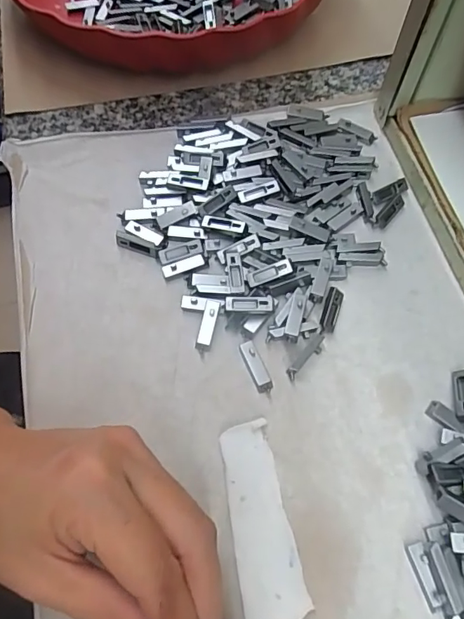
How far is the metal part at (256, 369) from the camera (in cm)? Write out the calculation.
Edges: (244, 341), (268, 392)
Physical size ≈ 2.8 cm
Size in pixels = sqrt((268 - 244)^2 + (392 - 341)^2) = 56 px
Focal length ≈ 490 px
Depth = focal length * physical size / size in pixels = 490 * 2.8 / 56 = 24.5 cm
